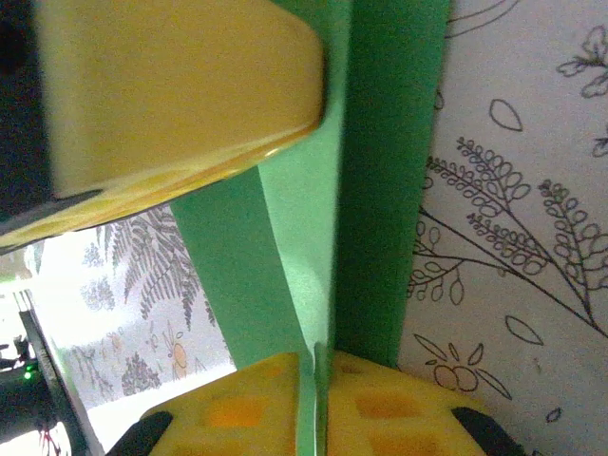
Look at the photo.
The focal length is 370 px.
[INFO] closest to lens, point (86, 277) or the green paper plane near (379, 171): The green paper plane near (379, 171)
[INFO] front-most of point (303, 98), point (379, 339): Point (303, 98)
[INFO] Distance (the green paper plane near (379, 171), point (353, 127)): 1.1 centimeters
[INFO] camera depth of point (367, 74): 7.5 centimeters
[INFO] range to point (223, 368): 13.4 centimeters
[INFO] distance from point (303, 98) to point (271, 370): 5.5 centimeters
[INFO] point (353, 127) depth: 7.9 centimeters
